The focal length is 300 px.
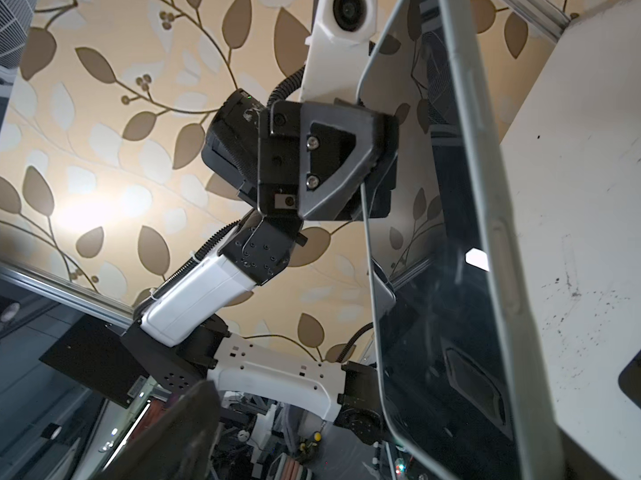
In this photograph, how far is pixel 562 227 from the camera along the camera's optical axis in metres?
0.373

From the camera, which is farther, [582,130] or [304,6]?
[304,6]

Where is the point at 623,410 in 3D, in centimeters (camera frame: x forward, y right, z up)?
(24.4, 26.9, -14.2)

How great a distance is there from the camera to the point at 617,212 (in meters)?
0.311

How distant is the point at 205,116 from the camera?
65.6cm

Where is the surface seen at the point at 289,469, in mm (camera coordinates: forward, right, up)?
(771, -71, -529)

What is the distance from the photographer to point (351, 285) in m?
0.756

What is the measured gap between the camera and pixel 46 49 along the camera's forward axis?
61.6 centimetres

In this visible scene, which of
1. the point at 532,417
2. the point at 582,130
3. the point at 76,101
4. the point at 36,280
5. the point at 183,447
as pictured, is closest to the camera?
the point at 532,417

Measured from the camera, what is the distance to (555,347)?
324 millimetres

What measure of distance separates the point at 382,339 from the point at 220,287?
270mm

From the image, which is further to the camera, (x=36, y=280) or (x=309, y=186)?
(x=36, y=280)

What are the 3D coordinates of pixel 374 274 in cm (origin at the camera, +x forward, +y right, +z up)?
(14.7, 2.8, -1.6)

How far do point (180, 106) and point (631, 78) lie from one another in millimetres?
773

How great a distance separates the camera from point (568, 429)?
28.1cm

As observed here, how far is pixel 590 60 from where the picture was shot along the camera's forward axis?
1.452 ft

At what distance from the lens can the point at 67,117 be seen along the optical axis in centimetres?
65.1

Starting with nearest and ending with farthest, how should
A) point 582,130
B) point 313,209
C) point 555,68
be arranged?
point 313,209, point 582,130, point 555,68

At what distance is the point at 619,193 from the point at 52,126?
3.170 ft

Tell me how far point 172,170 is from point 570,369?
29.70 inches

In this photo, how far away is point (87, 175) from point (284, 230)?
1.974ft

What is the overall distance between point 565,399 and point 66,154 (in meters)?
0.924

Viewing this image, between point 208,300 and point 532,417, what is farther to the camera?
point 208,300
